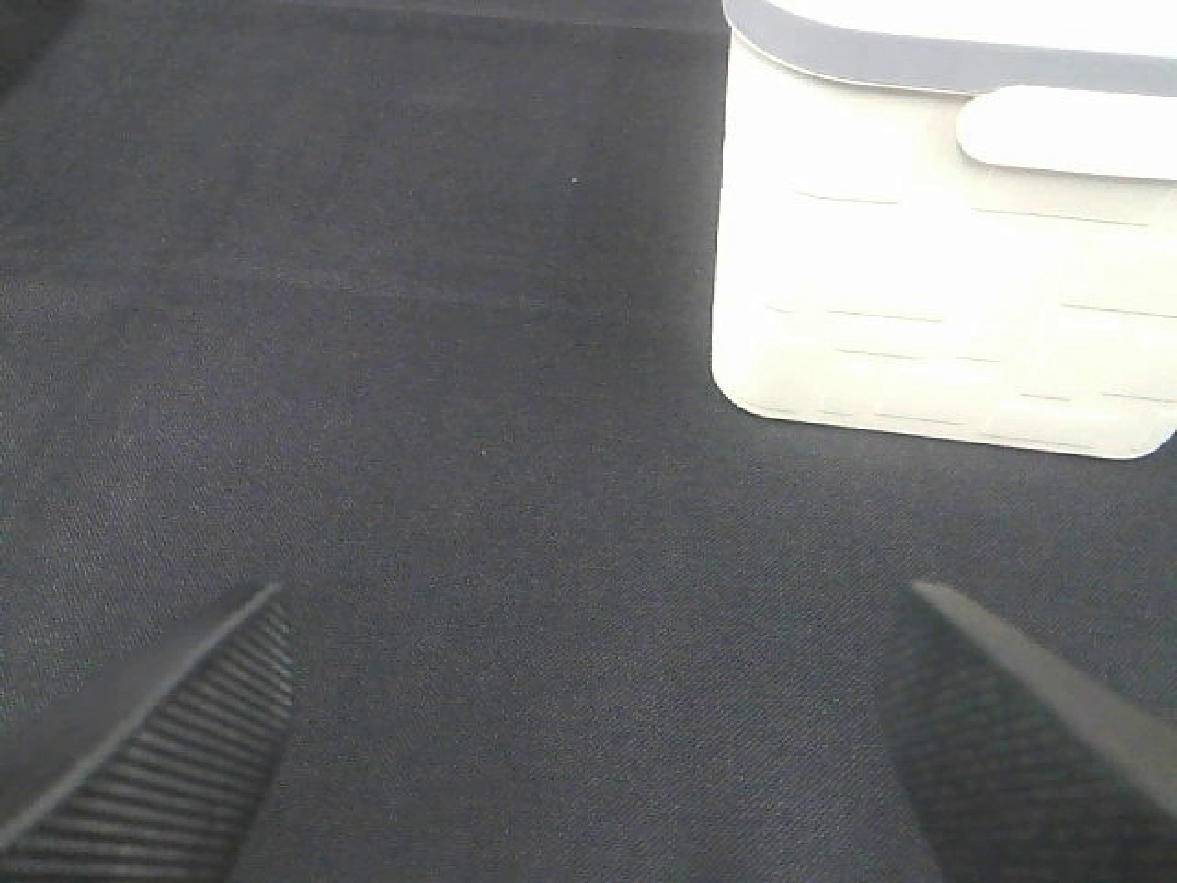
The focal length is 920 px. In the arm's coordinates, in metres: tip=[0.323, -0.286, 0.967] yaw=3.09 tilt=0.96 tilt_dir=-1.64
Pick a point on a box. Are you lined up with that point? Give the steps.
Box: at (938, 241)
Going straight down, the gripper lands: below the picture
Error right in the picture ≈ 0.136 m
Error up in the picture ≈ 0.197 m
Picture right, in the arm's axes = (cos(yaw), sin(yaw)) = (cos(3.09), sin(3.09)) = (-0.999, 0.052)
Picture up, in the arm's axes = (-sin(yaw), cos(yaw)) = (-0.052, -0.999)
Move = error right × picture right + error up × picture up = 0.136 × (-0.999, 0.052) + 0.197 × (-0.052, -0.999) = (-0.146, -0.190) m
Goal = tip + move = (0.323, -0.286) + (-0.146, -0.190) = (0.177, -0.476) m
Distance to move = √((-0.146)² + (-0.190)²) = 0.240 m
Lined up (within 0.02 m)? 0.240 ≥ 0.02, so no
